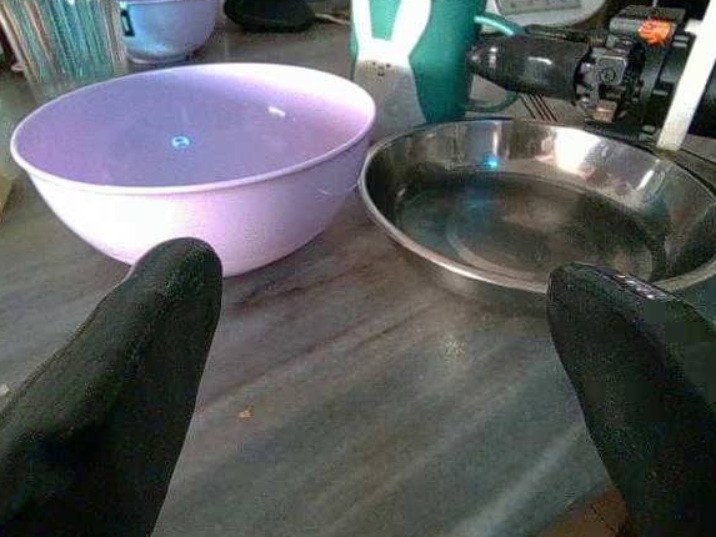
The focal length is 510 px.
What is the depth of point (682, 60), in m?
0.233
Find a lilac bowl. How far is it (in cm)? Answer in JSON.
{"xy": [235, 155], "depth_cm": 26.1}
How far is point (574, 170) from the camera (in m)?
0.278
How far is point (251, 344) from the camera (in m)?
0.189
